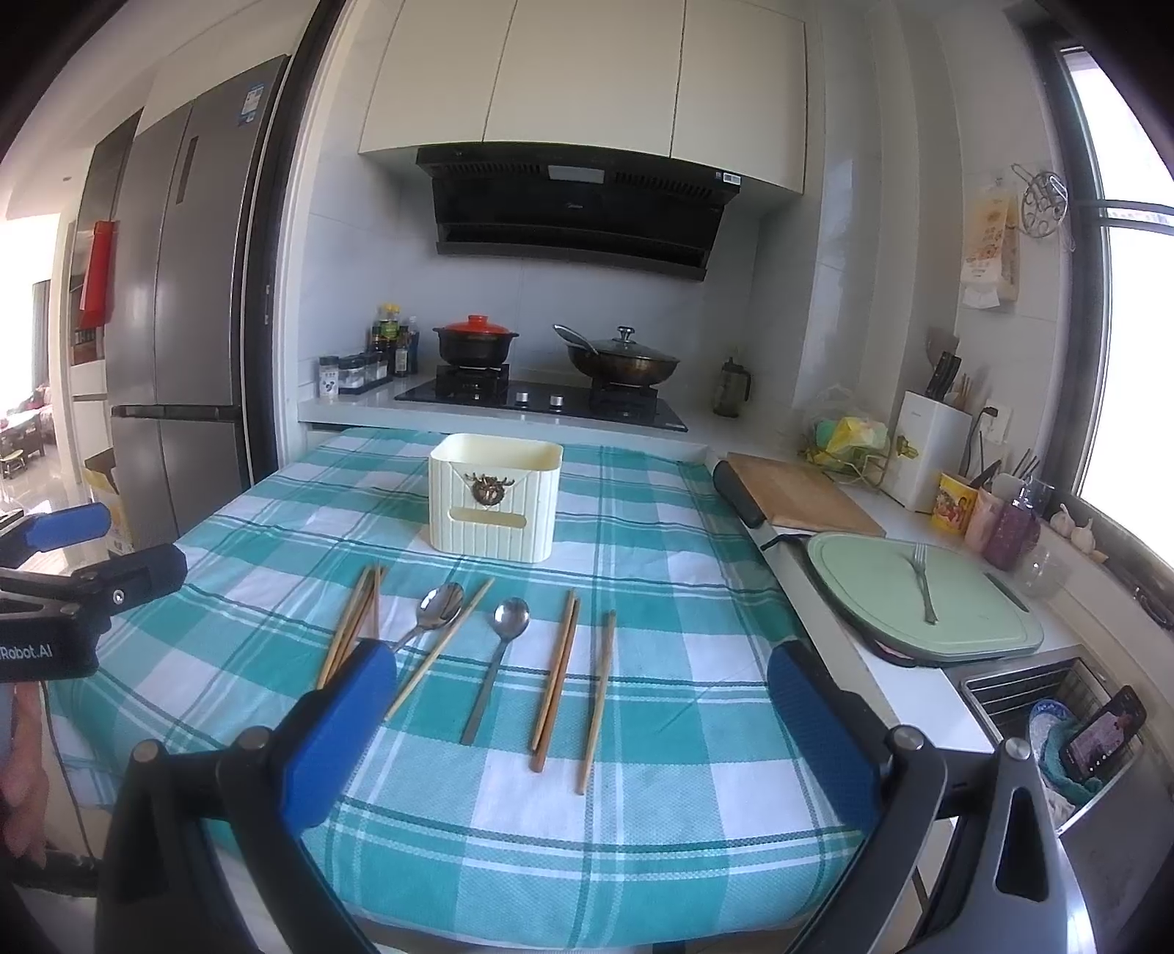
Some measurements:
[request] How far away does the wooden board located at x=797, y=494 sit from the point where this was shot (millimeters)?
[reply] Roughly 699 mm
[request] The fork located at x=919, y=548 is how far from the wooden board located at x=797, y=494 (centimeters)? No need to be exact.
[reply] Roughly 23 cm
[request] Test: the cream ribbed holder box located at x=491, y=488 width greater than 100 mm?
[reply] Yes
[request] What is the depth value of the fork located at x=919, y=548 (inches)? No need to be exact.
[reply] Roughly 21 in
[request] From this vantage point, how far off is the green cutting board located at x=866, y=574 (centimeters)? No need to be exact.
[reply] Roughly 47 cm
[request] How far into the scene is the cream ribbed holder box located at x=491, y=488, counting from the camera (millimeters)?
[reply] Roughly 522 mm
